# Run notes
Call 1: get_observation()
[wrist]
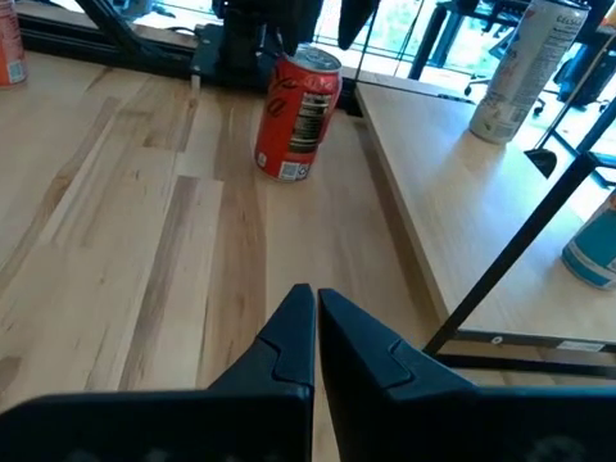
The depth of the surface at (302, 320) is 81 millimeters.
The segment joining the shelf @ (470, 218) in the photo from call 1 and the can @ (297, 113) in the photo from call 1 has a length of 184 millimeters.
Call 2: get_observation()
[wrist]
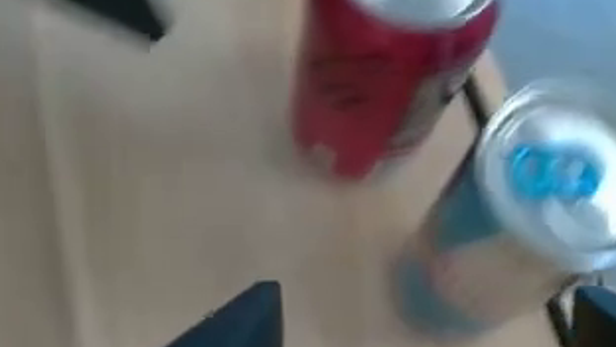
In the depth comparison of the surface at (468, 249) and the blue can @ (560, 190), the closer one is the blue can @ (560, 190).
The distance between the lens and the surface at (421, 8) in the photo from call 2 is 192 millimeters.
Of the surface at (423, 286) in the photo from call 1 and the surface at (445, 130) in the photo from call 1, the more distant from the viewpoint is the surface at (445, 130) in the photo from call 1.
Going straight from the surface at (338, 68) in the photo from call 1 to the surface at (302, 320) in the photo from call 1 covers 329 millimeters.
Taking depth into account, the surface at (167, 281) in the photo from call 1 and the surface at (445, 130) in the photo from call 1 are 384 millimeters apart.
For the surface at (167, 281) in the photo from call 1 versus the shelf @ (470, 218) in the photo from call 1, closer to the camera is the surface at (167, 281) in the photo from call 1.
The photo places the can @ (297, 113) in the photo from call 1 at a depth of 377 millimeters.
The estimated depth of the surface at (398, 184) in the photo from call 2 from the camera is 301 millimeters.
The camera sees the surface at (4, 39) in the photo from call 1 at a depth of 409 millimeters.
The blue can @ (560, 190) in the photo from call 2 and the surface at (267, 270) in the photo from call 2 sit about 154 millimeters from each other.
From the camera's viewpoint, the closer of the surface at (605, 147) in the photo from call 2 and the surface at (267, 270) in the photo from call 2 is the surface at (605, 147) in the photo from call 2.
